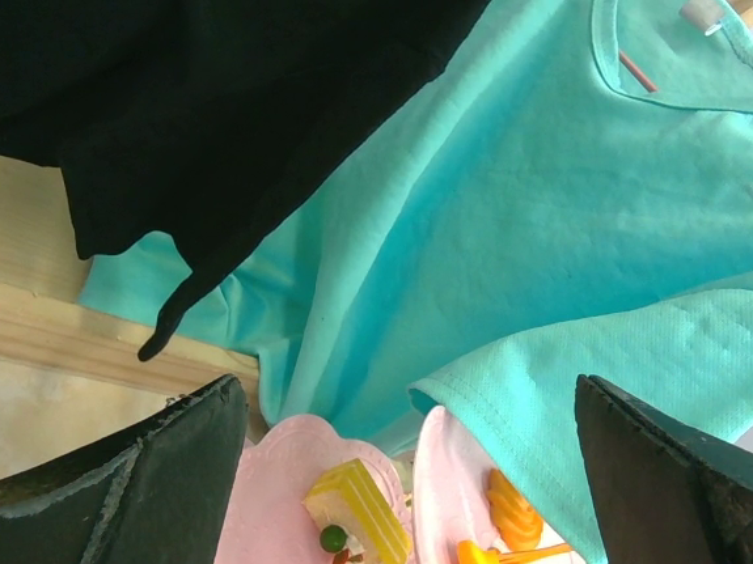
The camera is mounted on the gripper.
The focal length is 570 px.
(1) Would you say the black garment at (x=197, y=104) is left or right of the gripper?
Solution: left
(2) Work out how far left or right the teal fabric at (x=571, y=227) is from the claw.
Solution: right: 87 mm
(3) how far in front of the tool tip is the teal fabric at (x=571, y=227), along the approach
Solution: 151 mm
